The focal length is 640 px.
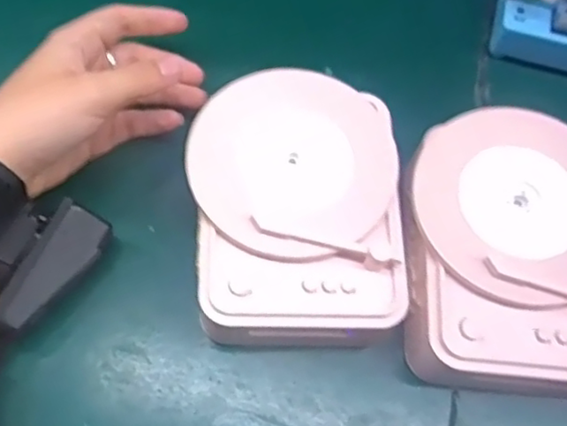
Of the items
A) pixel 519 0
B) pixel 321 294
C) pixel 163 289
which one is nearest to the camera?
pixel 321 294

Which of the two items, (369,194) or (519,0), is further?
(519,0)

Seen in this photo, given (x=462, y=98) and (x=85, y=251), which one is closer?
(x=85, y=251)

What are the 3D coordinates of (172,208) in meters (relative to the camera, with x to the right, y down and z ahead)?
(-0.062, -0.003, 0.349)

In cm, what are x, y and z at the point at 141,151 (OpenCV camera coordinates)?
(-8.1, -3.5, 36.0)

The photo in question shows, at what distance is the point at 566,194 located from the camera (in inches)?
12.75

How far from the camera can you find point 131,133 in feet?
1.18

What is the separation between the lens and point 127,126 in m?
0.36

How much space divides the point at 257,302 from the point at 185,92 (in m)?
0.13

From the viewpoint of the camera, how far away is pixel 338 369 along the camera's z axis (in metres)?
0.33

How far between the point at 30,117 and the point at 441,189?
19.7 cm

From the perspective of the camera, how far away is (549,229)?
0.31 metres

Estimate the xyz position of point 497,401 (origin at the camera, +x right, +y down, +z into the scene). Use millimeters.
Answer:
(106, 94, 328)

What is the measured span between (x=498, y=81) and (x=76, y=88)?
0.25 metres

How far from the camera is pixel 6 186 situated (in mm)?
283

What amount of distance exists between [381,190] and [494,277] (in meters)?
0.07

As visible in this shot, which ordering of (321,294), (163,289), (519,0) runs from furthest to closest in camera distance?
(519,0), (163,289), (321,294)

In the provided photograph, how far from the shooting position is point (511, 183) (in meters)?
0.32

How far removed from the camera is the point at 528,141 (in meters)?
0.33

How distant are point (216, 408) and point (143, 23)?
0.21 meters

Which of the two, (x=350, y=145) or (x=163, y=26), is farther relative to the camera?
(x=163, y=26)

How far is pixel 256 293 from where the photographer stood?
0.959ft

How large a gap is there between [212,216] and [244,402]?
97 millimetres
